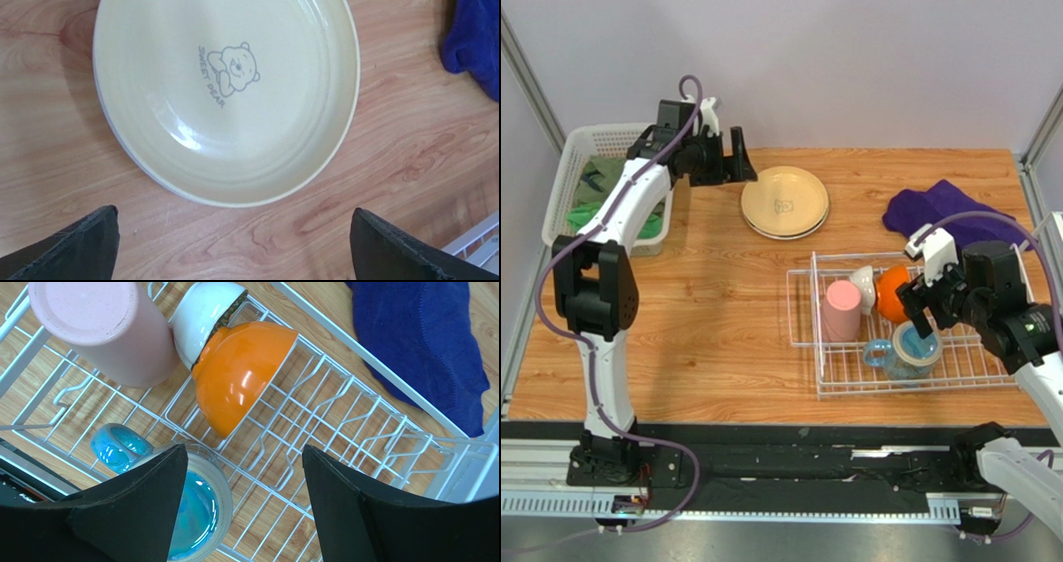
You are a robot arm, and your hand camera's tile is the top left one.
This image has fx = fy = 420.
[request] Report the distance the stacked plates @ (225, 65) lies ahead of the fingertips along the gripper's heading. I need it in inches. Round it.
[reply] 7 in along the approach axis.
